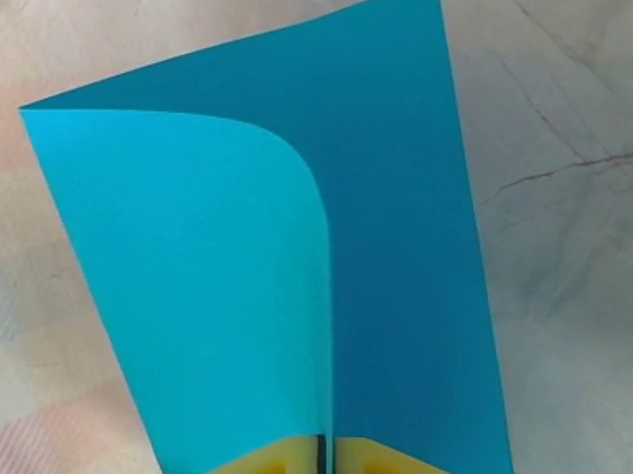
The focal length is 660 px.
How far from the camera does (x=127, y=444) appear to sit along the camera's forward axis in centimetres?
30.1

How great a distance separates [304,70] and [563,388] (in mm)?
73

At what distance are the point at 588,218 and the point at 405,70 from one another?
0.040m

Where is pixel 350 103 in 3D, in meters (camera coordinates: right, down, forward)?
(0.006, -0.024, 0.118)

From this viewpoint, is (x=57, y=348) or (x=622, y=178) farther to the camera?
(x=57, y=348)

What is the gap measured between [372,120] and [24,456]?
475 mm

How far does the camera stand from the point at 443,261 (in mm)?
121

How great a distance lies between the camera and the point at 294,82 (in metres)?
0.120

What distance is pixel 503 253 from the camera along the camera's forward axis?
11.7 cm

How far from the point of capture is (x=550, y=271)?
110 millimetres

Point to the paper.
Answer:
(274,260)

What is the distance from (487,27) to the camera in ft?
0.349

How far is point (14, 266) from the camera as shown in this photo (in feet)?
1.198

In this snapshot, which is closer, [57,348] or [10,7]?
[10,7]

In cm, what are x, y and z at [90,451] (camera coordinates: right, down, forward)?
(-12.0, 11.5, 35.0)

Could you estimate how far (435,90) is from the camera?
116mm

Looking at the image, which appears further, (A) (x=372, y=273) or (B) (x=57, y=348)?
(B) (x=57, y=348)

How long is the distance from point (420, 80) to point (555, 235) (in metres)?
0.036
